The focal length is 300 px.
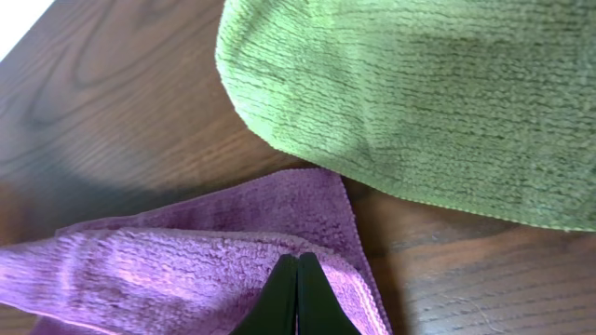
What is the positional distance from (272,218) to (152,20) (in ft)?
0.625

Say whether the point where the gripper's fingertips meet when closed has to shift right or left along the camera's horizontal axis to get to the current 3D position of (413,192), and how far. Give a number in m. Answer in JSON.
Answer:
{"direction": "right", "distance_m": 0.053}

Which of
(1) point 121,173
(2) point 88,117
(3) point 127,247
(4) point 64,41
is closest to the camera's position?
(3) point 127,247

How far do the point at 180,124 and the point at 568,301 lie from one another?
22.7cm

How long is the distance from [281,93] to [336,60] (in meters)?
0.032

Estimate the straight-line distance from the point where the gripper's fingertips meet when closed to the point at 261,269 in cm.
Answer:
4.9

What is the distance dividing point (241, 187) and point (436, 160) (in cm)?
10.8

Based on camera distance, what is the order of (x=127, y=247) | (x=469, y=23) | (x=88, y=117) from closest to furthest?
(x=469, y=23) → (x=127, y=247) → (x=88, y=117)

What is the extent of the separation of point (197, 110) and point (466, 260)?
0.180 metres

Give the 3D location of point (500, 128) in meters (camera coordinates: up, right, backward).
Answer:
(0.014, 0.079, -0.115)

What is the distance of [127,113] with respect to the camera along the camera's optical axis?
244 mm

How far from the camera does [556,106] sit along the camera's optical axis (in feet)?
0.340

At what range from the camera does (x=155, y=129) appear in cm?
22.7

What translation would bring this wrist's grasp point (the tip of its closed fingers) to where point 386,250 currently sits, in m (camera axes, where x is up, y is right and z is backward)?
(-0.006, 0.044, -0.051)

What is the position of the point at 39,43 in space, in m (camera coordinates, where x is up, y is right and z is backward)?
(0.133, -0.275, -0.322)

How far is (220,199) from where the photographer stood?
7.45 inches

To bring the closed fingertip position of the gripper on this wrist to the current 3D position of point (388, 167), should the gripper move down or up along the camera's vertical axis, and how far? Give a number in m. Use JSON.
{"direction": "up", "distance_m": 0.034}

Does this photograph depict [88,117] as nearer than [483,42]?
No

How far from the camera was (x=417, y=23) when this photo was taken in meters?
0.115

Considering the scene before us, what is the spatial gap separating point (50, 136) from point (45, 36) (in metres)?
0.112

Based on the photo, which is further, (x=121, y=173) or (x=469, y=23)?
(x=121, y=173)

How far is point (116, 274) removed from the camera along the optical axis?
0.581 feet

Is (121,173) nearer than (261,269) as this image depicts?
No

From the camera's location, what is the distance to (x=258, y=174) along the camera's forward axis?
0.597 ft

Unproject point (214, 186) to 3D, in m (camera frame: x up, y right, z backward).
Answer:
(-0.013, -0.052, -0.196)

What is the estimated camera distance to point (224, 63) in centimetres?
15.2

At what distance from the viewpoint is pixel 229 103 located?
19.6 centimetres
